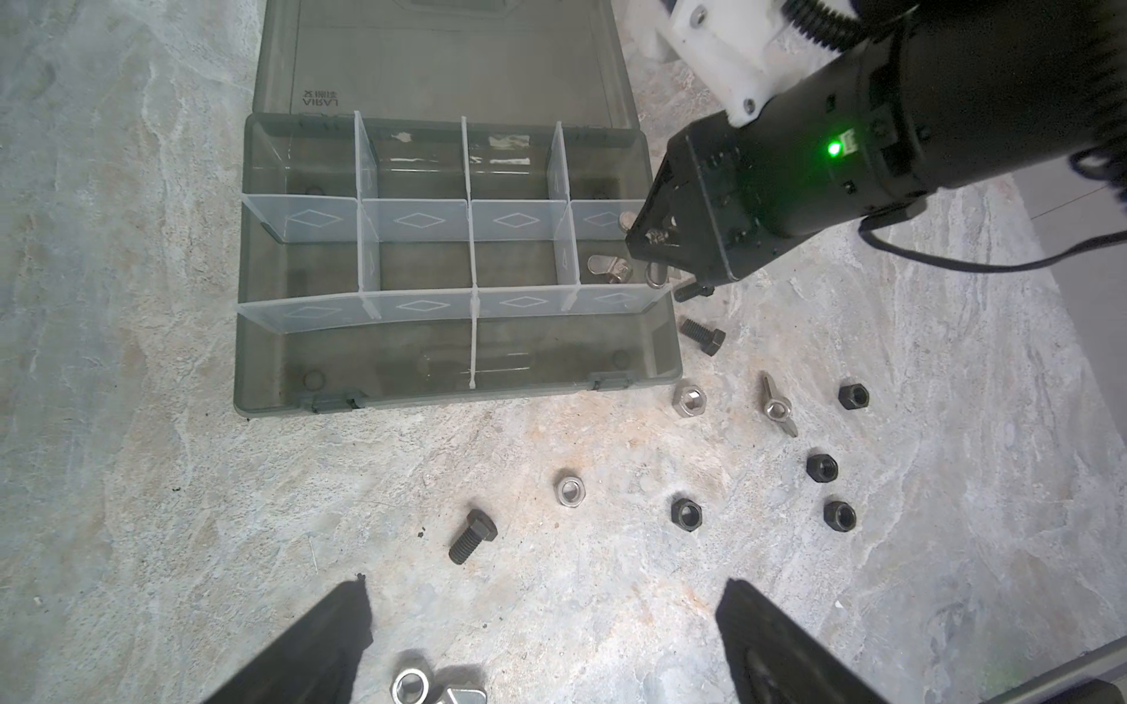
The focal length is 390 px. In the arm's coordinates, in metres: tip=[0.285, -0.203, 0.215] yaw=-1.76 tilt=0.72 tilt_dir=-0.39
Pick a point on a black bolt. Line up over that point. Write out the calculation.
Black bolt: pixel (479, 531)
Spot straight below the gripper: (492, 515)
Error right in the image ~ -0.011 m
Error up in the image ~ -0.008 m
Image right, in the arm's axes = (cos(yaw), sin(yaw)) = (cos(-1.76), sin(-1.76)) = (-0.188, -0.982)
Image up, in the arm's axes = (-sin(yaw), cos(yaw)) = (0.982, -0.188)
Move = error right * image right + error up * image up = -0.011 * (-0.188, -0.982) + (-0.008) * (0.982, -0.188) = (-0.006, 0.012) m
Target = tip + move = (0.285, -0.203) + (-0.006, 0.012) = (0.279, -0.191) m
Length of the move = sqrt((-0.006)**2 + 0.012**2) = 0.013 m
Lined up before moving (within 0.02 m)? 0.013 < 0.02, so yes
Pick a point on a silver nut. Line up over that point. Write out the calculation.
Silver nut: pixel (690, 399)
Spot straight below the gripper: (492, 515)
Error right in the image ~ 0.165 m
Error up in the image ~ 0.084 m
Image right, in the arm's axes = (cos(yaw), sin(yaw)) = (cos(-1.76), sin(-1.76)) = (-0.188, -0.982)
Image up, in the arm's axes = (-sin(yaw), cos(yaw)) = (0.982, -0.188)
Move = error right * image right + error up * image up = 0.165 * (-0.188, -0.982) + 0.084 * (0.982, -0.188) = (0.051, -0.178) m
Target = tip + move = (0.285, -0.203) + (0.051, -0.178) = (0.336, -0.381) m
Length of the move = sqrt(0.051**2 + (-0.178)**2) = 0.185 m
Lined up before moving (within 0.02 m)? 0.185 >= 0.02, so no
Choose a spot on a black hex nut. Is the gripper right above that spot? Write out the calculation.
Black hex nut: pixel (851, 394)
Spot straight below the gripper: (492, 515)
Error right in the image ~ 0.318 m
Error up in the image ~ 0.090 m
Image right, in the arm's axes = (cos(yaw), sin(yaw)) = (cos(-1.76), sin(-1.76)) = (-0.188, -0.982)
Image up, in the arm's axes = (-sin(yaw), cos(yaw)) = (0.982, -0.188)
Move = error right * image right + error up * image up = 0.318 * (-0.188, -0.982) + 0.090 * (0.982, -0.188) = (0.029, -0.329) m
Target = tip + move = (0.285, -0.203) + (0.029, -0.329) = (0.314, -0.532) m
Length of the move = sqrt(0.029**2 + (-0.329)**2) = 0.330 m
Lined up (within 0.02 m)? 0.330 >= 0.02, so no
